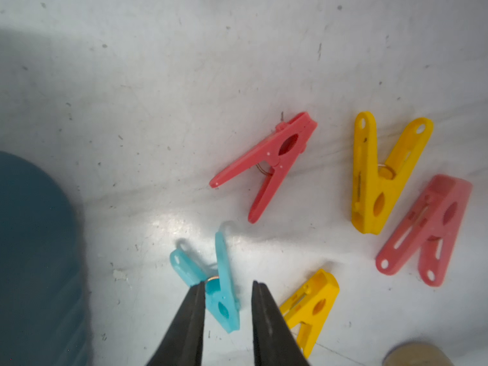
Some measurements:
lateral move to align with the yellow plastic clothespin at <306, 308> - 0.041 metres right
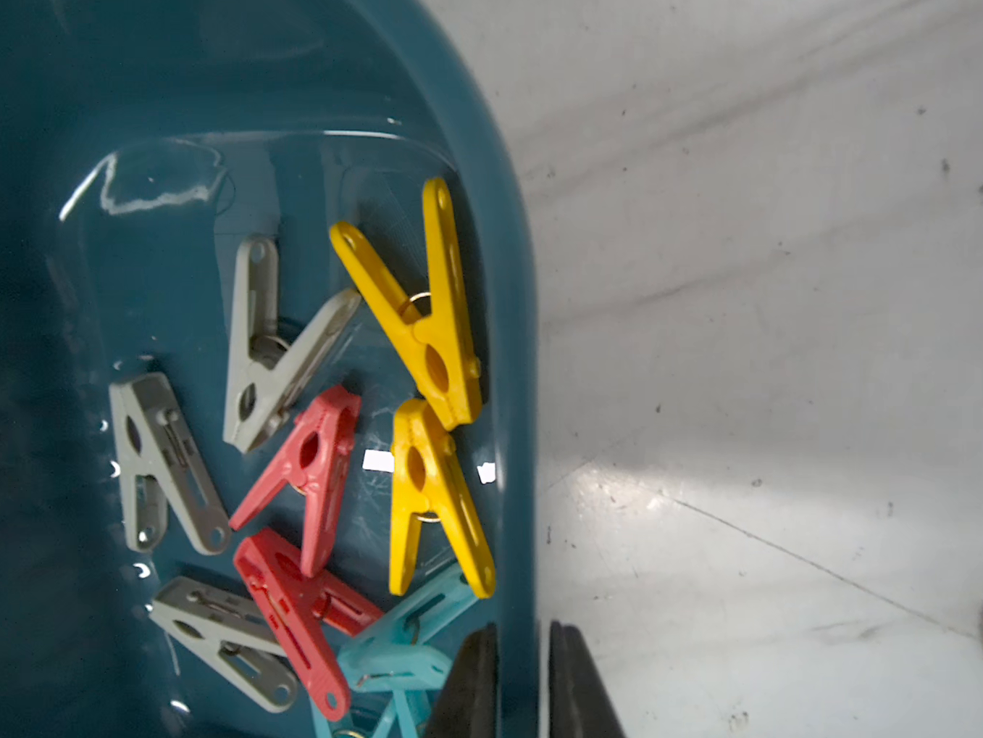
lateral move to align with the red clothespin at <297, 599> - 0.068 metres left
